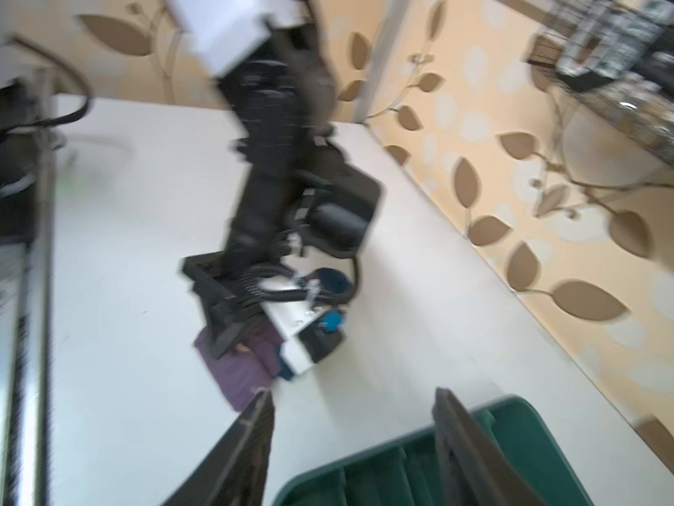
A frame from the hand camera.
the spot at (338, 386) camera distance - 14.0 inches
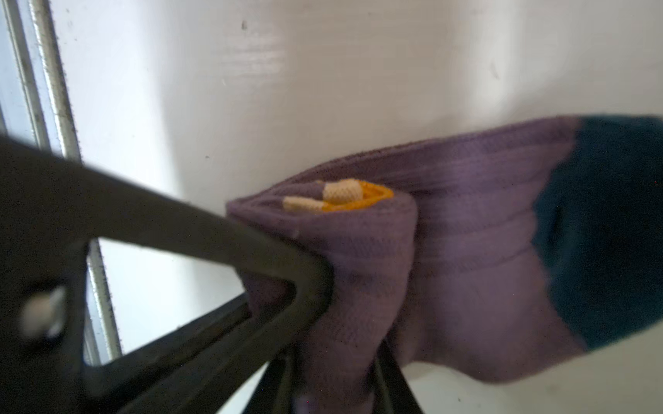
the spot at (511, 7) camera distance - 3.0 inches
